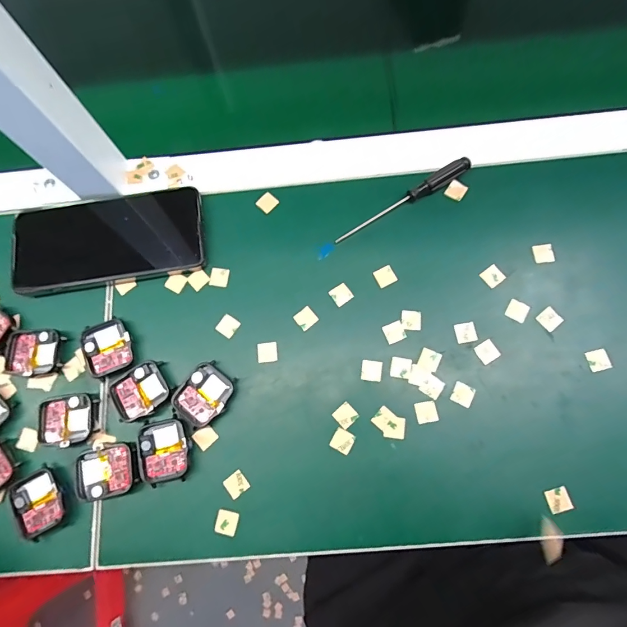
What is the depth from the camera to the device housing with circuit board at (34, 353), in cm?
32.3
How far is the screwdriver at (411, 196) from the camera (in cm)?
33.7
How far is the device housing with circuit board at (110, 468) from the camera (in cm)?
29.7
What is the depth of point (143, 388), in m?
0.307
